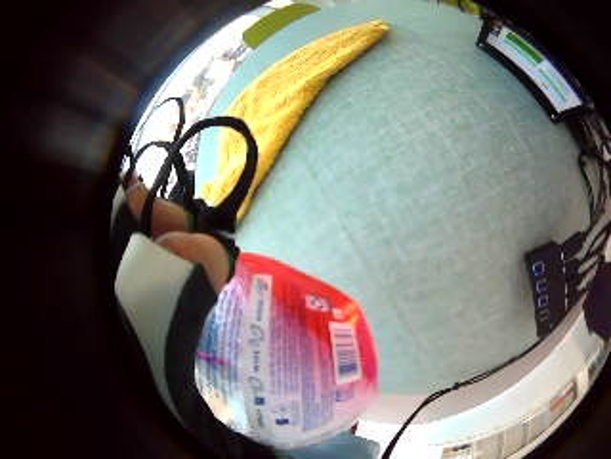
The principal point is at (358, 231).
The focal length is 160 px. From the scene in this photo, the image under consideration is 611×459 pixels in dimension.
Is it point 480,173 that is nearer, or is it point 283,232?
point 480,173

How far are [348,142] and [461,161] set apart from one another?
0.320ft

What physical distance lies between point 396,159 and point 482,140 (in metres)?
0.079

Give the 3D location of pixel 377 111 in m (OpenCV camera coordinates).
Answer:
(0.017, -0.105, 0.111)

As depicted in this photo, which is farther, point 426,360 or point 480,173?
point 426,360

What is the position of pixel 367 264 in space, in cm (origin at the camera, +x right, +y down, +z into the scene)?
(0.9, 3.2, 14.9)

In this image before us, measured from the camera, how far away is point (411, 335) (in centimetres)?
15.1

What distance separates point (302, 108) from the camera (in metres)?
0.122

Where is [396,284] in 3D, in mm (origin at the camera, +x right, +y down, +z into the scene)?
(37, 51, 143)

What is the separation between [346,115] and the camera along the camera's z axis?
0.120m

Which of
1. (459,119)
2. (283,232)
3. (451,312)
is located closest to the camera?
(459,119)

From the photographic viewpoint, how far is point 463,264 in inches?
4.55

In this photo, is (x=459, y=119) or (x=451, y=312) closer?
(x=459, y=119)

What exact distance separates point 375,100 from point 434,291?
0.611ft

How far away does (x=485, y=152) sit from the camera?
8.8 cm

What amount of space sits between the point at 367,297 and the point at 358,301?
0.014 metres

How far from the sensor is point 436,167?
10.7cm

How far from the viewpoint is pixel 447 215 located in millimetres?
112

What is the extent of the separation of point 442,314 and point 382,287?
71 millimetres

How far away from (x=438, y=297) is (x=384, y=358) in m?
0.130

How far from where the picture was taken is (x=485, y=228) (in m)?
0.102

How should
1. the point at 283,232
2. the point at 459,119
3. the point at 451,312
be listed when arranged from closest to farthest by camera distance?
1. the point at 459,119
2. the point at 451,312
3. the point at 283,232

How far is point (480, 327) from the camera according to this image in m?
0.119
